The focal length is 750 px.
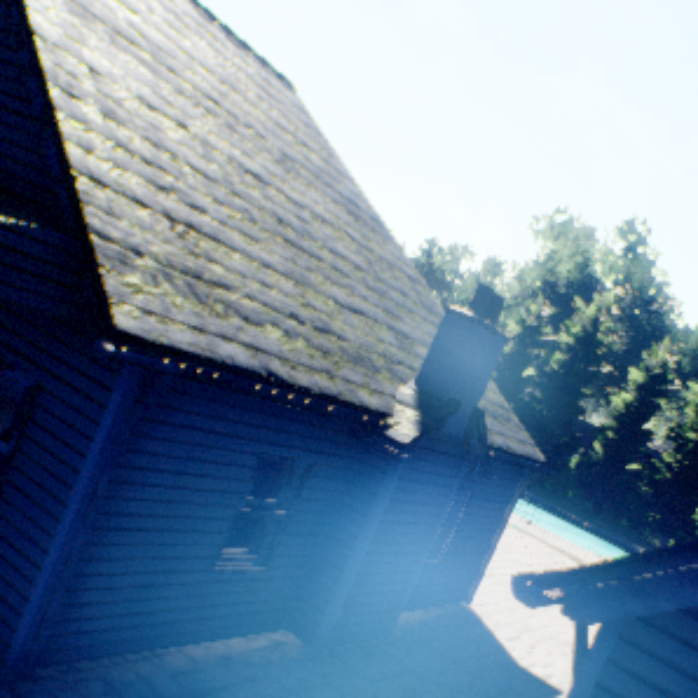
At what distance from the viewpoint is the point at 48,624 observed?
23.9 feet

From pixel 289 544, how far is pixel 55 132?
5386 mm

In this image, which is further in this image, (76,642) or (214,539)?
(214,539)

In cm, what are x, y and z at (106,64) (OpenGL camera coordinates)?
(-254, 300, -916)

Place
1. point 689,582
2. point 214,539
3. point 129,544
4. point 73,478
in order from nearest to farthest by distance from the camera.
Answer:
point 689,582
point 73,478
point 129,544
point 214,539

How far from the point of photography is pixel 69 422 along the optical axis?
25.0ft

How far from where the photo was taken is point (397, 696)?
9.66 m

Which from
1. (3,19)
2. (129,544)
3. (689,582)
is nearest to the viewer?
(689,582)

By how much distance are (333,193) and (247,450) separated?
5.85 meters

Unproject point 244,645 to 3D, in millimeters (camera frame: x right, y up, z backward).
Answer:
(-1334, -3884, -9607)

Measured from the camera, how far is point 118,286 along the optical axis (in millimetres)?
7066

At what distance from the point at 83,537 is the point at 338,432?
3.61 m

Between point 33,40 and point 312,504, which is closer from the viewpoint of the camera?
point 33,40

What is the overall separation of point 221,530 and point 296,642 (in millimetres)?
2524

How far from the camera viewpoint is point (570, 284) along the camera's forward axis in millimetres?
73308

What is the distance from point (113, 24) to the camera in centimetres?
985

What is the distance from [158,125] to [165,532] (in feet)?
15.1

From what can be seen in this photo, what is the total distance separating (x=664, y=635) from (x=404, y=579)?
301 inches

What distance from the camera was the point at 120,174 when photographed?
813 centimetres

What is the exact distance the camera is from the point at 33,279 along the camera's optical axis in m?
7.06

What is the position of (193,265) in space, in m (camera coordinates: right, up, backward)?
(-1.55, 0.79, -8.27)

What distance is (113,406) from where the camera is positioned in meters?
7.29
